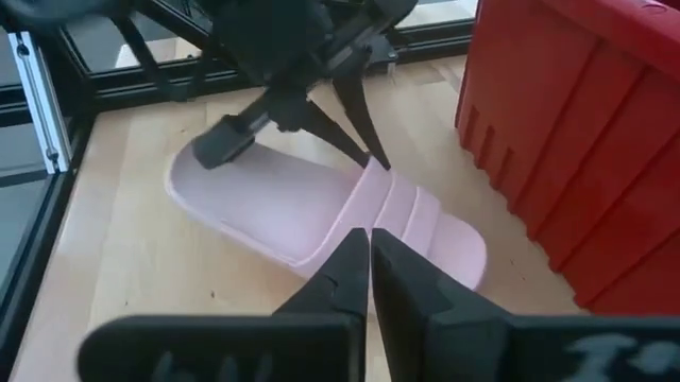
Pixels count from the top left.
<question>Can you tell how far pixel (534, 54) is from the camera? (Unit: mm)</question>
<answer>Around 234 mm.</answer>
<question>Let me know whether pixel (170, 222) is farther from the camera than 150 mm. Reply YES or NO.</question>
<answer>YES.</answer>
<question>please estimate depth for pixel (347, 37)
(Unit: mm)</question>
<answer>Around 215 mm.</answer>
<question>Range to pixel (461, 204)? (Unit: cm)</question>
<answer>Around 34.3 cm.</answer>
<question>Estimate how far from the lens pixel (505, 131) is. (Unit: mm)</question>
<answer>Around 299 mm.</answer>
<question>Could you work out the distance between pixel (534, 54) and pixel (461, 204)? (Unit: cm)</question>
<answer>Around 15.3 cm.</answer>
